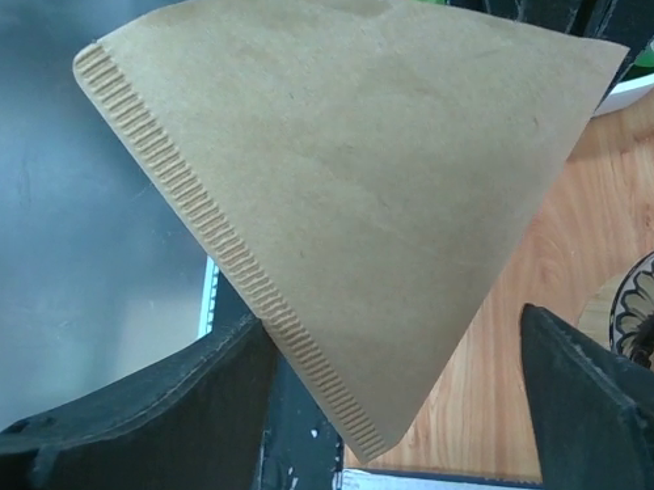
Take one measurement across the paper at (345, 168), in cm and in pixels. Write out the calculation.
Actual span ~ 8.2 cm
Opposite edges: (218, 263), (534, 27)
Span in the image = sqrt((534 - 218)**2 + (263 - 27)**2) = 394 px
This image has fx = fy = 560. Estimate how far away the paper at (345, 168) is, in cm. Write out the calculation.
Depth = focal length * actual span / span in the image = 560 * 8.2 / 394 = 11.7 cm
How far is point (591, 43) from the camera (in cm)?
11.6
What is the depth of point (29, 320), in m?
0.506
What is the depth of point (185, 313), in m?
0.499
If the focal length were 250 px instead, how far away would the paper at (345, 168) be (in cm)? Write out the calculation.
Depth = focal length * actual span / span in the image = 250 * 8.2 / 394 = 5.2 cm
